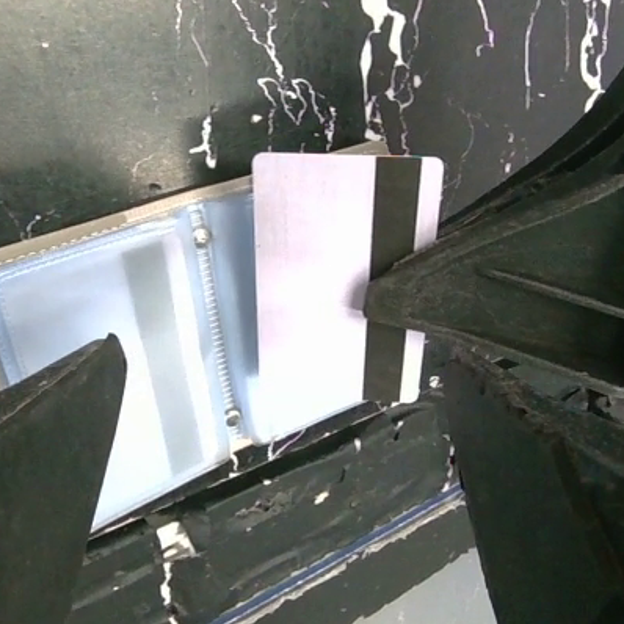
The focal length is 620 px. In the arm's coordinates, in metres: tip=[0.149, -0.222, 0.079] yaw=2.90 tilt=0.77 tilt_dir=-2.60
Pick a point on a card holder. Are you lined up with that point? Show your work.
Card holder: at (61, 312)
Spot straight below the gripper: (176, 285)
Error right in the picture ≈ -0.036 m
Error up in the picture ≈ -0.002 m
Picture right, in the arm's axes = (cos(yaw), sin(yaw)) = (cos(2.90), sin(2.90)) = (-0.971, 0.239)
Picture up, in the arm's axes = (-sin(yaw), cos(yaw)) = (-0.239, -0.971)
Move = error right * picture right + error up * picture up = -0.036 * (-0.971, 0.239) + (-0.002) * (-0.239, -0.971) = (0.035, -0.007) m
New position = tip + move = (0.149, -0.222) + (0.035, -0.007) = (0.184, -0.229) m
Distance to move = sqrt(0.035^2 + (-0.007)^2) = 0.036 m
Lined up (within 0.02 m)? 0.036 >= 0.02, so no
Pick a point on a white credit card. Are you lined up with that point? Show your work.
White credit card: at (315, 292)
Spot straight below the gripper: (176, 285)
Error right in the picture ≈ 0.033 m
Error up in the picture ≈ 0.000 m
Picture right, in the arm's axes = (cos(yaw), sin(yaw)) = (cos(2.90), sin(2.90)) = (-0.971, 0.239)
Picture up, in the arm's axes = (-sin(yaw), cos(yaw)) = (-0.239, -0.971)
Move = error right * picture right + error up * picture up = 0.033 * (-0.971, 0.239) + 0.000 * (-0.239, -0.971) = (-0.032, 0.008) m
New position = tip + move = (0.149, -0.222) + (-0.032, 0.008) = (0.117, -0.214) m
Distance to move = sqrt((-0.032)^2 + 0.008^2) = 0.033 m
Lined up (within 0.02 m)? 0.033 >= 0.02, so no
